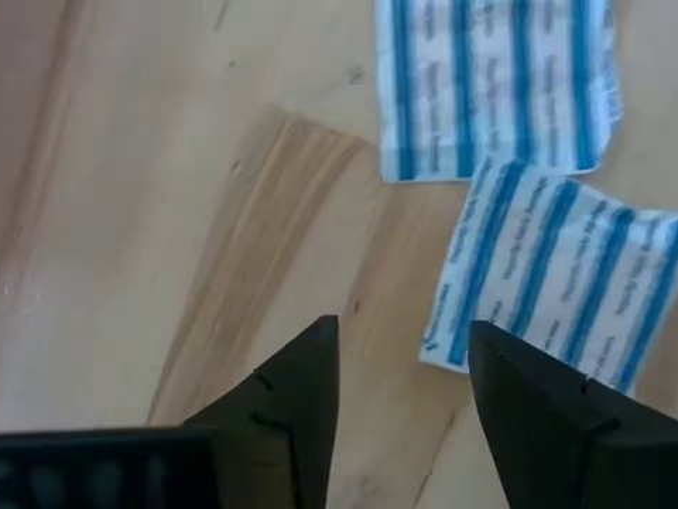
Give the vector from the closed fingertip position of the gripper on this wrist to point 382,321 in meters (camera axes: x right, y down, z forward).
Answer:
(-0.005, -0.001, 0.021)

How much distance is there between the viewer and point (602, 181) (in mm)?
119

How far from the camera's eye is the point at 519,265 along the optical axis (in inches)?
4.84

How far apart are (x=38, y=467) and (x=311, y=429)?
4.1 centimetres

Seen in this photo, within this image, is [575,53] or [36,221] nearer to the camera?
[575,53]

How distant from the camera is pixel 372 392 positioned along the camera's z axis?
0.432 feet

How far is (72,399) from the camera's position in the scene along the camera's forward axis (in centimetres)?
14.1

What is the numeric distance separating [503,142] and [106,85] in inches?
4.34

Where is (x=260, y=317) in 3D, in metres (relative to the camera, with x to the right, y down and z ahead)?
(-0.022, 0.018, 0.133)

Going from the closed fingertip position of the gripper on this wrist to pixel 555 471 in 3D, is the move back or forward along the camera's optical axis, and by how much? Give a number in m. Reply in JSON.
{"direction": "back", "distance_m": 0.043}

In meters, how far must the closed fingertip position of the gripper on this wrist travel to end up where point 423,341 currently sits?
0.021

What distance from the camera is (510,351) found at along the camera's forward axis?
8.4cm

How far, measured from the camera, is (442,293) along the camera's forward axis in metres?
0.126

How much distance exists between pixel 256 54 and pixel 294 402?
0.320ft

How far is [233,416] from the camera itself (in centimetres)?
6.2

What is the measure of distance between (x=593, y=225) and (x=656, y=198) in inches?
0.73

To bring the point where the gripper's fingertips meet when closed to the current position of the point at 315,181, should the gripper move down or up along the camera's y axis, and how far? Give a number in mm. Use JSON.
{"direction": "up", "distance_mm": 40}

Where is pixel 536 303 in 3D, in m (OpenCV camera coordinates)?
(0.055, 0.014, 0.123)

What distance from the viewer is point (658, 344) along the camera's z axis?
122 millimetres

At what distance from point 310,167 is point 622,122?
0.085 m

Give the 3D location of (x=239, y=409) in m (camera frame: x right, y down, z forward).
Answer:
(-0.014, 0.022, 0.064)

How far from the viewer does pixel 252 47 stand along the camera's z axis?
126 mm

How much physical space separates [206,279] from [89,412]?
5.5 cm
